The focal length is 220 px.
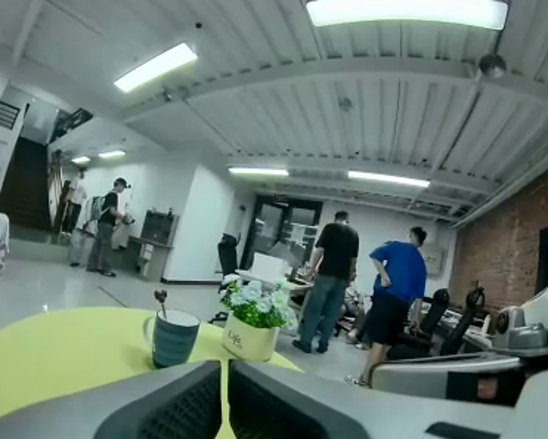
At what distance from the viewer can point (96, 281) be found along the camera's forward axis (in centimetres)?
255.0

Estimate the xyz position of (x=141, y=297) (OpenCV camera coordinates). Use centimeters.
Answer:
(-181.1, 106.3, 259.2)

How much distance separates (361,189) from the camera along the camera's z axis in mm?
4792

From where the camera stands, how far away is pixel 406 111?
2.621m

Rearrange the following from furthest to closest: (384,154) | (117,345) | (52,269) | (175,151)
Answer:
(175,151) > (384,154) > (52,269) > (117,345)

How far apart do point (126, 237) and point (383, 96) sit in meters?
5.078

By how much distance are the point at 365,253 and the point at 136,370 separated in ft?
17.910

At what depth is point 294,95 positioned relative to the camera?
2854 millimetres

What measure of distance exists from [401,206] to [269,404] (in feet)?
18.812

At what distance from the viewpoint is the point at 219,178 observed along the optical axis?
4.936 meters

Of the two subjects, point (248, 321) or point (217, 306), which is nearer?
point (248, 321)

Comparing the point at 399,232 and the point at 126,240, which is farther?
the point at 399,232

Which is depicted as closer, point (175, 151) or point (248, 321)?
point (248, 321)

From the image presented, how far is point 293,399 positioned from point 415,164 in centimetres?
450.0

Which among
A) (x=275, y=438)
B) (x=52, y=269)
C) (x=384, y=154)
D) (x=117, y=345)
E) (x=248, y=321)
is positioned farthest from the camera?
(x=384, y=154)

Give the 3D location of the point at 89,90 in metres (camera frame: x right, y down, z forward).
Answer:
(-2.947, -2.355, 2.802)

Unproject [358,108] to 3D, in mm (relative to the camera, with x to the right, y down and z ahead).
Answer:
(1112, -1430, 2836)

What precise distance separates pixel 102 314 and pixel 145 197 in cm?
474.7

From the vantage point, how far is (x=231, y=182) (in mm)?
5343

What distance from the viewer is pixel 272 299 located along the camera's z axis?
1.477ft

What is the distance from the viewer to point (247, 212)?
5578 mm

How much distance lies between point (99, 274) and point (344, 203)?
5443mm

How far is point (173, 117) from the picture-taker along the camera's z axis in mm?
3694
